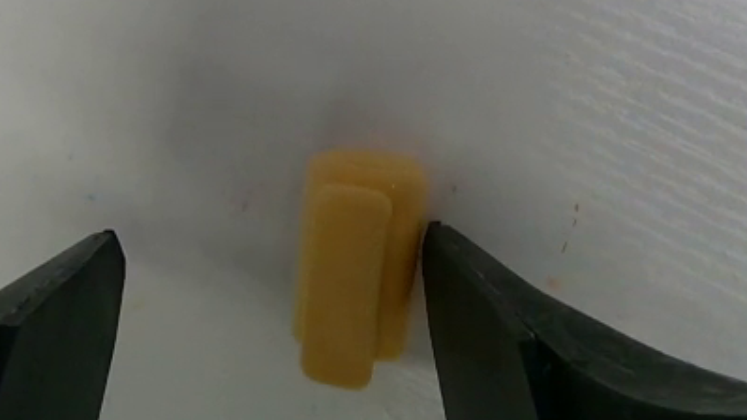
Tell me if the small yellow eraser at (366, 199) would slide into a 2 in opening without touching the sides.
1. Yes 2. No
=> 1. Yes
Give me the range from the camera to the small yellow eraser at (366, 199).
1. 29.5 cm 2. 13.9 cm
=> 2. 13.9 cm
